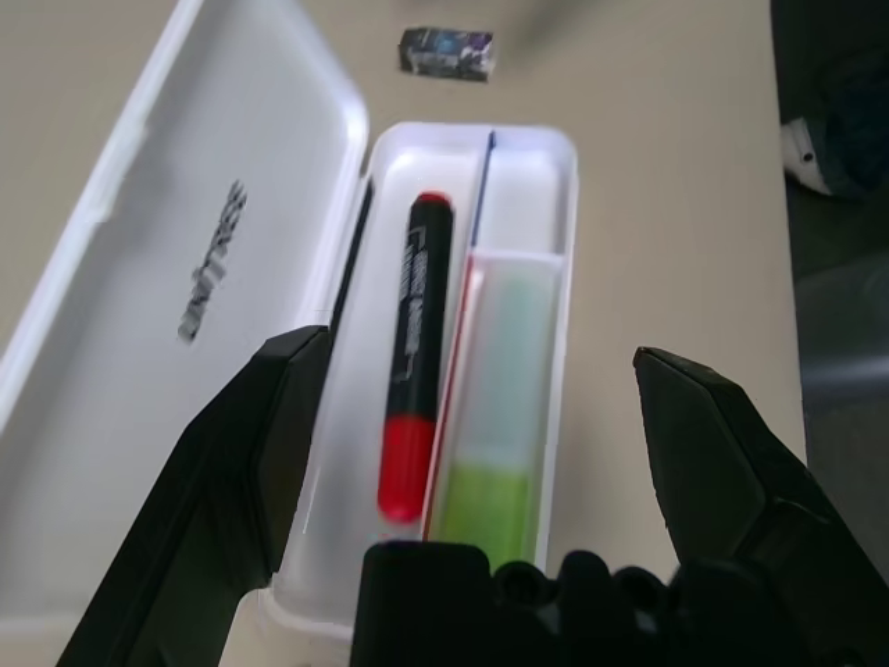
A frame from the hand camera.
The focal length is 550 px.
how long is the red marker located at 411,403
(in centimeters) 12.5 centimeters
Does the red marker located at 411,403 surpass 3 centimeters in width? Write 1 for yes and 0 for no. 0
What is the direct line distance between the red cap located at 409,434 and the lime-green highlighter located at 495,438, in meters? 0.029 meters
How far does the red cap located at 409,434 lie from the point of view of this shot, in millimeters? 187 millimeters
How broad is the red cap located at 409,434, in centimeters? 1.6 centimeters
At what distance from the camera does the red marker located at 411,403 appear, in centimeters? 19.0 centimeters
